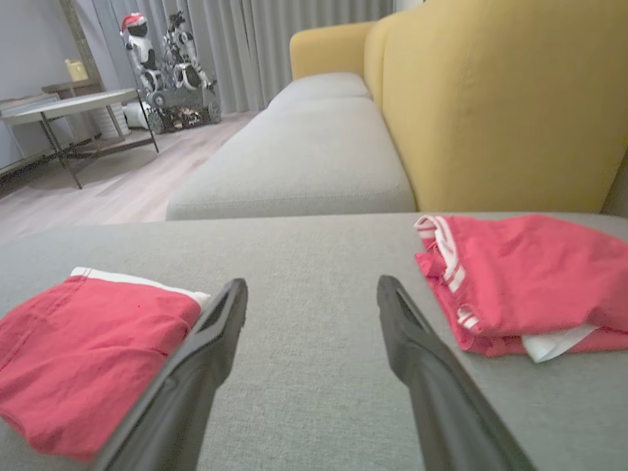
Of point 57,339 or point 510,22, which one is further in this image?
point 510,22

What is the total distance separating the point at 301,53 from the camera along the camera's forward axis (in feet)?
8.910

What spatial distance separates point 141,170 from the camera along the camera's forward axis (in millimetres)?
2168

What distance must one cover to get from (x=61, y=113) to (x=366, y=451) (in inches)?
92.37

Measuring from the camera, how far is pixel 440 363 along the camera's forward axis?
0.074m

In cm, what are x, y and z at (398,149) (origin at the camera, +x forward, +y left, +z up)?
(93.6, -23.9, 24.2)

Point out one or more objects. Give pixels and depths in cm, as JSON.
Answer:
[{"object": "folded garment", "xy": [78, 346], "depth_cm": 24.6}, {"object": "striped garment", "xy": [543, 281], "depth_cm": 28.2}]

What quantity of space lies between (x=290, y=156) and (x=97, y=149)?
262.6cm

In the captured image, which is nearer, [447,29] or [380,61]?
[447,29]

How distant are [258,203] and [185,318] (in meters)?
0.427

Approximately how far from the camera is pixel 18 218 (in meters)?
1.646

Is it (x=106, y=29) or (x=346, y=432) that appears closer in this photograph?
(x=346, y=432)

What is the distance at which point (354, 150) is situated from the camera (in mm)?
813

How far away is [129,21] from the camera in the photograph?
122.76 inches

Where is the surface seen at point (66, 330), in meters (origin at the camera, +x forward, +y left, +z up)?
(0.257, 0.208, -0.079)

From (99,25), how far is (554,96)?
419.7 cm

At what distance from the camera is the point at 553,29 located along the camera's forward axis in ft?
1.480

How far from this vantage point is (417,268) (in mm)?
349
